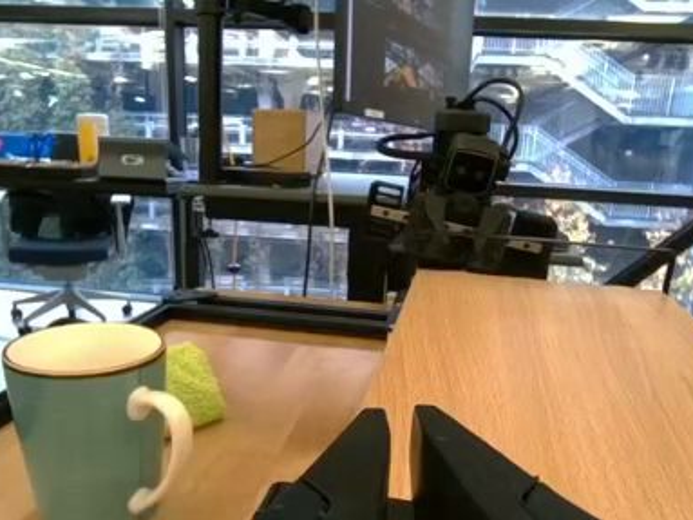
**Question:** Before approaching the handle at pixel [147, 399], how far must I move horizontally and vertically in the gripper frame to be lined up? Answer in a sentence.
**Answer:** The alignment correction needed for the handle at pixel [147, 399] in the gripper frame is 130 millimetres left and 100 millimetres down.

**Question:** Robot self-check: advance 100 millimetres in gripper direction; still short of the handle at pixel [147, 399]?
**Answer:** yes

